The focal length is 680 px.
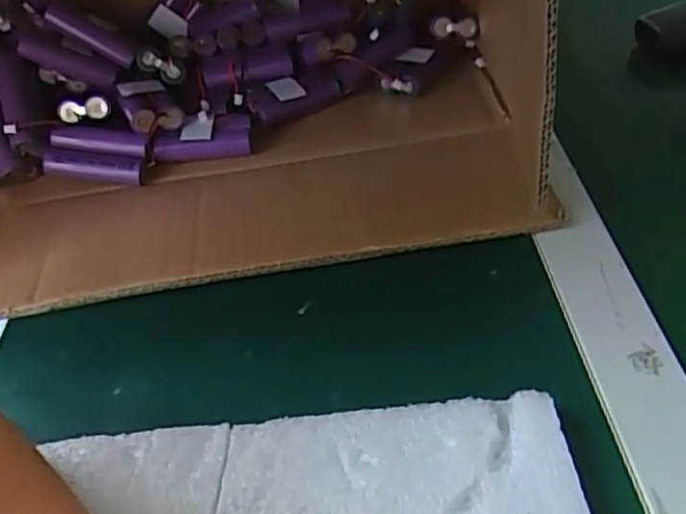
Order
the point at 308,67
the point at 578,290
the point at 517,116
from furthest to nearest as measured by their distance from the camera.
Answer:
the point at 308,67 → the point at 517,116 → the point at 578,290

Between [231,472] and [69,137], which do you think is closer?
[231,472]

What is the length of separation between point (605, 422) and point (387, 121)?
26.2cm

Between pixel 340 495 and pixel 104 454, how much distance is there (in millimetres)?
107

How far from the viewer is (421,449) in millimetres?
286

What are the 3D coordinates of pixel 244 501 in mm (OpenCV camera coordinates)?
(-39, 97, 276)

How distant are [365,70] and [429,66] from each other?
0.171 ft

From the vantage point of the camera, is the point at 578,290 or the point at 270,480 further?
the point at 578,290

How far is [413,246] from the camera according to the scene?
382 millimetres

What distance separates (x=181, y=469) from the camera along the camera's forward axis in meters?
0.29

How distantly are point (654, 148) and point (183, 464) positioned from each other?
0.45 meters

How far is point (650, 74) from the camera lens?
0.52m

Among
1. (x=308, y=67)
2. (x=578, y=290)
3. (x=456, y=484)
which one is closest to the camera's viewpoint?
(x=456, y=484)

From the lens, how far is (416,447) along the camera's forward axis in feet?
0.94

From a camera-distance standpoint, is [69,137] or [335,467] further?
[69,137]

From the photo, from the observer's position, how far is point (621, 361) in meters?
0.32

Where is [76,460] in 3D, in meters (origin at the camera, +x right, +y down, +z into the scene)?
(-0.116, 0.088, 0.300)

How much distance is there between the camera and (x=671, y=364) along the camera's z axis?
1.025 ft

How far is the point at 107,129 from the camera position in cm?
44.9

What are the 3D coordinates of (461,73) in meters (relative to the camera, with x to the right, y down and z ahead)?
(0.086, -0.134, 0.487)

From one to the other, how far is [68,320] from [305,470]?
17.4cm

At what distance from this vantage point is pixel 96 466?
297 millimetres

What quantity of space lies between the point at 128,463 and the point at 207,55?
0.32 meters
